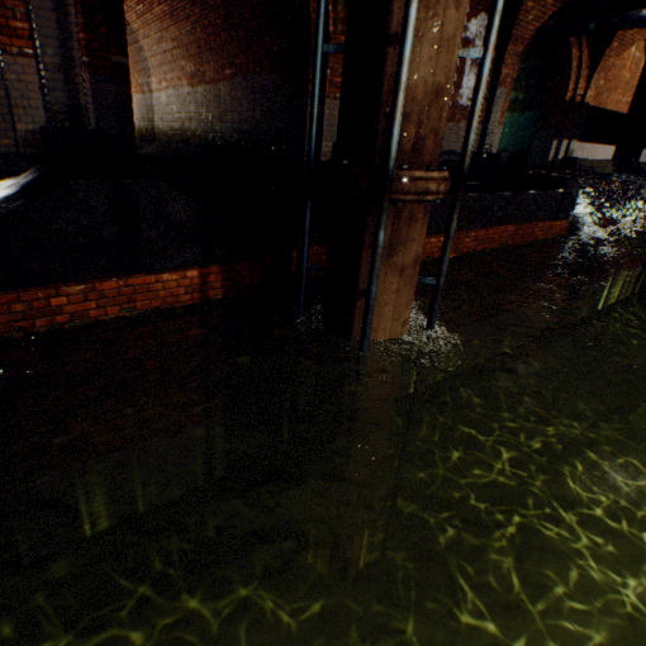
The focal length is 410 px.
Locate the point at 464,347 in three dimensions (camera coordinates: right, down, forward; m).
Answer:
(3.35, 0.59, 10.01)

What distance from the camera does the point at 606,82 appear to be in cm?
1432

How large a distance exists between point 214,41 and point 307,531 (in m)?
11.9

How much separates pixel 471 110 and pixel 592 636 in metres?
6.94

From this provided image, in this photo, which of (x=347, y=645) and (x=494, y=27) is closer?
(x=494, y=27)

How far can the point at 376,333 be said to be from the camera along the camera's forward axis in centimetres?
438

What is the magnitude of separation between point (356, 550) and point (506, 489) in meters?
3.64

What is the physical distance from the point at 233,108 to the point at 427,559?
11239 millimetres

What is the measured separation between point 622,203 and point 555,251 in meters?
3.56

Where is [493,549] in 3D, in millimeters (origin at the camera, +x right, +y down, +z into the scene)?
(2756, 3692, 6909)

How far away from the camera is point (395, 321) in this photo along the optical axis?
173 inches

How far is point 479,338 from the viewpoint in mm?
10345

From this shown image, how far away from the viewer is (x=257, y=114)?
10010mm

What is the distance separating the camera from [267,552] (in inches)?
234

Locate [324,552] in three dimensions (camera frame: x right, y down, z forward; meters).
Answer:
(0.01, 3.28, 5.85)

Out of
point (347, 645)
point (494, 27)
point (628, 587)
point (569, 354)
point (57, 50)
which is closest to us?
point (494, 27)

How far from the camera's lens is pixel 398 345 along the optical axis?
15.1ft

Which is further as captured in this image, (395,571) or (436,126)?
(395,571)

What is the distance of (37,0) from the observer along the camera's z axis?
4468 mm

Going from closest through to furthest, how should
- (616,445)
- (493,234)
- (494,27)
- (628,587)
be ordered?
(494,27) → (628,587) → (493,234) → (616,445)

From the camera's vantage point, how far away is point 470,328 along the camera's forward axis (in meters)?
9.85

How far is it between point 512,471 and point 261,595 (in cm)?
547

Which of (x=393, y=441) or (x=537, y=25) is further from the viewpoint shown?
(x=537, y=25)
